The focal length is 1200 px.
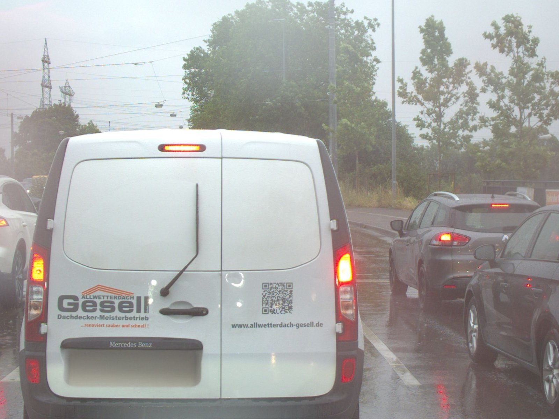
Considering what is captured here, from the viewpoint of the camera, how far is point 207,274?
227 inches

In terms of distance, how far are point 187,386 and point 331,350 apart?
72cm

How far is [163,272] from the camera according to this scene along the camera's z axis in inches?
227

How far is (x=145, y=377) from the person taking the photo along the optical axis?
18.8 feet

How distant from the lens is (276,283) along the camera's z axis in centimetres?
579

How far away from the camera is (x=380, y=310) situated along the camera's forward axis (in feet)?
19.1

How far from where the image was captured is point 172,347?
5.74 m

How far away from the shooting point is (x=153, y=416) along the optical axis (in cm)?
568

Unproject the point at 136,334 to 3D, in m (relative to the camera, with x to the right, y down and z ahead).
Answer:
(-0.69, 0.60, 5.75)

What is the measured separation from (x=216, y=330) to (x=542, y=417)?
117 inches

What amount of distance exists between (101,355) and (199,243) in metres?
0.71

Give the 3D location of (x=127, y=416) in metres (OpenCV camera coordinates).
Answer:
(-0.72, 0.98, 5.68)

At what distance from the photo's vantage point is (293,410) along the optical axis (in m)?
5.77

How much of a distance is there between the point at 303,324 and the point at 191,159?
3.60 ft

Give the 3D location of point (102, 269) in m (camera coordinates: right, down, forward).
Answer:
(-0.85, 0.29, 5.76)

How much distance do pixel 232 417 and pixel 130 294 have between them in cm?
76

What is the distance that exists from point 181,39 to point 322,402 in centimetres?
186

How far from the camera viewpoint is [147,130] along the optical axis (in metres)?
5.78
